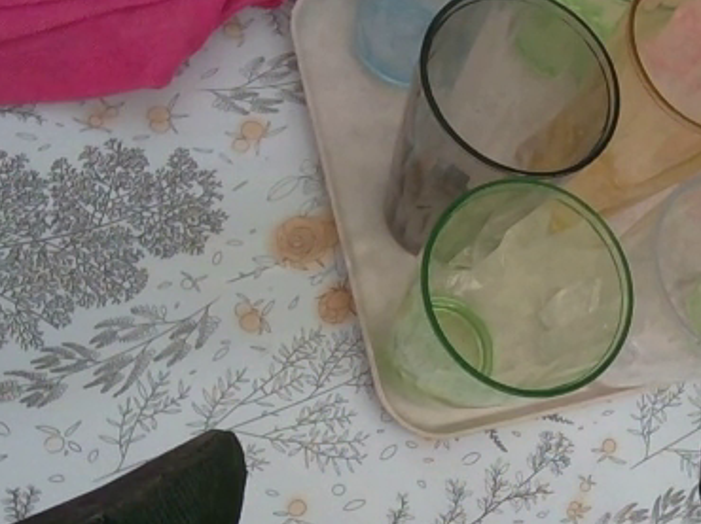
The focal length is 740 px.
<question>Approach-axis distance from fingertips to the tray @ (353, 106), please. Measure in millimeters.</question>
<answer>Roughly 295 millimeters.</answer>
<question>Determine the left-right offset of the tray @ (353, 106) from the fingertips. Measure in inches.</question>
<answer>2.6 inches left.</answer>
